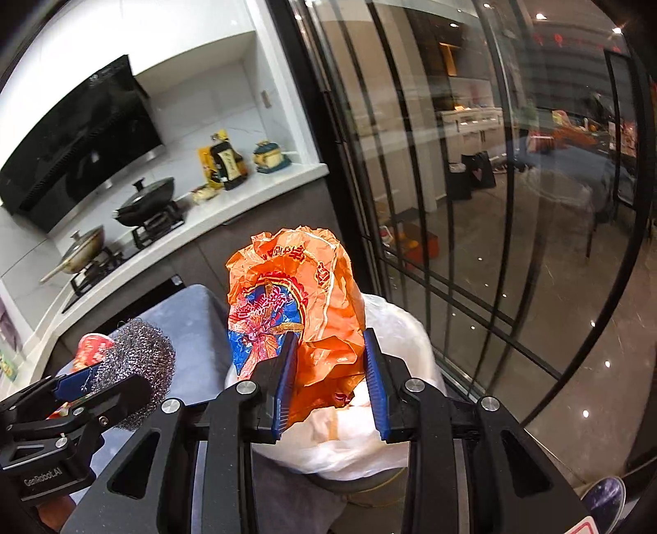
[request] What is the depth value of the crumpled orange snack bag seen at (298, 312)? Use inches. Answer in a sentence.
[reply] The depth of the crumpled orange snack bag seen at (298, 312) is 5.3 inches.
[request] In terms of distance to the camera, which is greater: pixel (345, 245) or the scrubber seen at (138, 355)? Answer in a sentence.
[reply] Given pixel (345, 245) and the scrubber seen at (138, 355), the farther one from the lens is pixel (345, 245).
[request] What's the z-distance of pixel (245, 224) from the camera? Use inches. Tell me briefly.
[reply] The depth of pixel (245, 224) is 32.5 inches.
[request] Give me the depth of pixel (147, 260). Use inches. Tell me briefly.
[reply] From the lens, pixel (147, 260) is about 27.1 inches away.
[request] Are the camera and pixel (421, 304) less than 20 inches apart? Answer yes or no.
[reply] no
